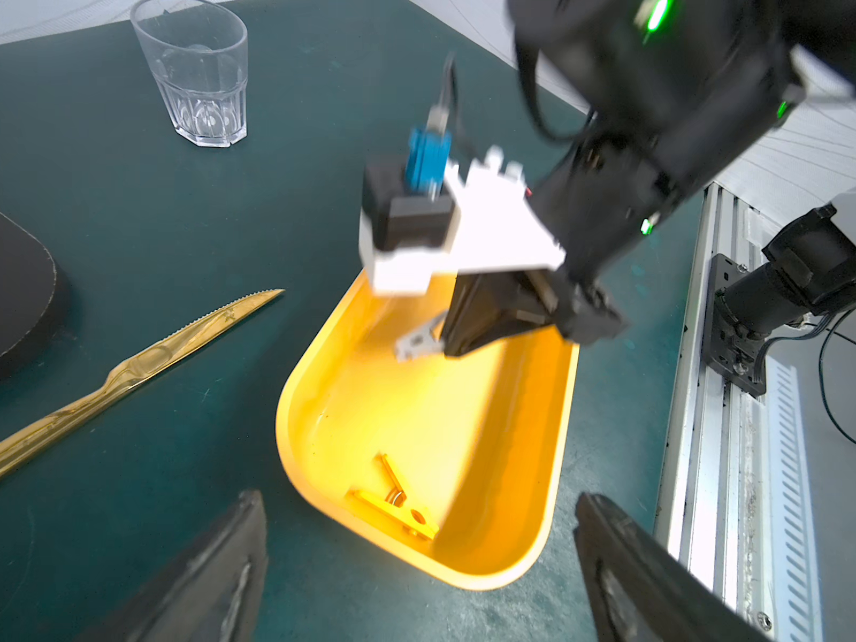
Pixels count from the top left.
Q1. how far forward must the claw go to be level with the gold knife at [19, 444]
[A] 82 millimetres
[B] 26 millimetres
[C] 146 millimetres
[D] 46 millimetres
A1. [A] 82 millimetres

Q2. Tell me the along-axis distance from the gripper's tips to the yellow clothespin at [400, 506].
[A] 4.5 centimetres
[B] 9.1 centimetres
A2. [B] 9.1 centimetres

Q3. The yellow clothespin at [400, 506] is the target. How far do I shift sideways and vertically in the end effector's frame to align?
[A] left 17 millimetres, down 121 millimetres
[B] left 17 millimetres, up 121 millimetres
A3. [A] left 17 millimetres, down 121 millimetres

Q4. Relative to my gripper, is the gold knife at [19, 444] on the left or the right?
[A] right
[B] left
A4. [B] left

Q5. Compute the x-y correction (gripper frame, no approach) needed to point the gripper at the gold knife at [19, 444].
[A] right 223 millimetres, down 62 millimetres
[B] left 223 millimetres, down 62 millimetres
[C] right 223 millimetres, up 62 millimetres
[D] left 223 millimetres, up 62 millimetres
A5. [B] left 223 millimetres, down 62 millimetres

